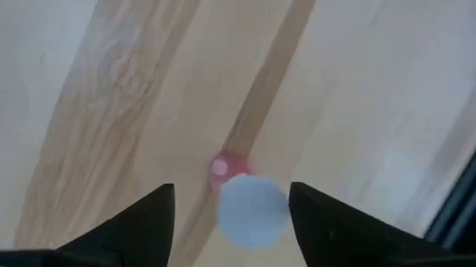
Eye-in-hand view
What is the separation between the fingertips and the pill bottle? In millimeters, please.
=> 7 mm
